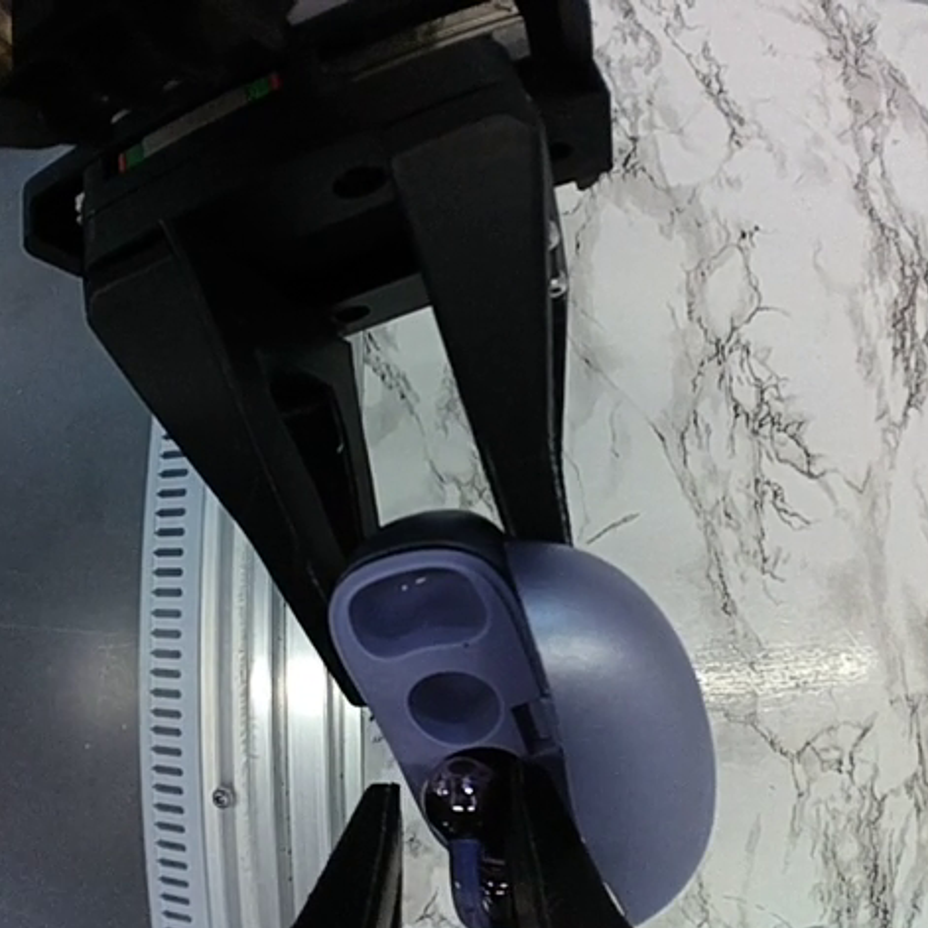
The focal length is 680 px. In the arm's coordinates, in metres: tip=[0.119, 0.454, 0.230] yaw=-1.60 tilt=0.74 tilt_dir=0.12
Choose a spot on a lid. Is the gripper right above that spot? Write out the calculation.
Lid: at (611, 729)
Where the gripper would land: (504, 705)
Offset right in the image ~ 0.022 m
Offset up in the image ~ 0.016 m, ignoring height (the point only appears below the landing spot because of the viewpoint)
Image right, in the arm's axes = (cos(yaw), sin(yaw)) = (cos(-1.60), sin(-1.60)) = (-0.029, -1.000)
Image up, in the arm's axes = (-sin(yaw), cos(yaw)) = (1.000, -0.029)
Move = offset right * image right + offset up * image up = 0.022 * (-0.029, -1.000) + 0.016 * (1.000, -0.029) = (0.015, -0.022) m
Target = tip + move = (0.119, 0.454) + (0.015, -0.022) = (0.134, 0.432) m
Length of the move = sqrt(0.015**2 + (-0.022)**2) = 0.027 m
Lined up (within 0.02 m)? 0.027 >= 0.02, so no
